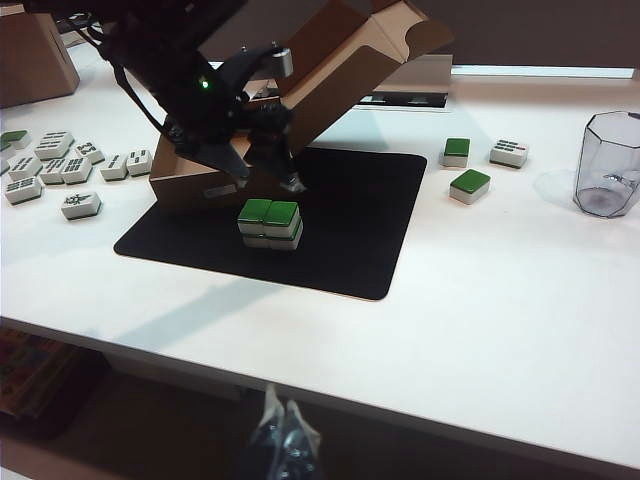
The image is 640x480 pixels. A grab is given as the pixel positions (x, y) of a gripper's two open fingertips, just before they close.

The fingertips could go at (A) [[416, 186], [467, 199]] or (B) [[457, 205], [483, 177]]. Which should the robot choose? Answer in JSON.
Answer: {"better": "B", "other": "finger_hits_object"}

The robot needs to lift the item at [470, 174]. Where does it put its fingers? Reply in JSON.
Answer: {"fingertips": [[452, 201], [492, 184]]}

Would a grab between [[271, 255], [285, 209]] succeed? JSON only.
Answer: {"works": true}

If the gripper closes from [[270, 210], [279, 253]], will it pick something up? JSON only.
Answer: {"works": true}

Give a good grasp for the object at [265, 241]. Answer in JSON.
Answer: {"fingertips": [[235, 239], [301, 241]]}

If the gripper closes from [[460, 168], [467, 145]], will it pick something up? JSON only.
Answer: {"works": true}

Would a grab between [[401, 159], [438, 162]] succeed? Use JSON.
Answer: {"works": false, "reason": "misses"}

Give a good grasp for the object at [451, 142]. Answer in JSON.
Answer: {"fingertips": [[437, 154], [475, 156]]}

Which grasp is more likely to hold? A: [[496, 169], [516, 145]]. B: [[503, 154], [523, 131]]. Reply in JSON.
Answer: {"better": "A", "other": "finger_hits_object"}

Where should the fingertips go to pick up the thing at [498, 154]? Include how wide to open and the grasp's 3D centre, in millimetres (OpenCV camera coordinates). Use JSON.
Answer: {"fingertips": [[482, 146], [541, 166]], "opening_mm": 90, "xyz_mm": [264, -117, 650]}

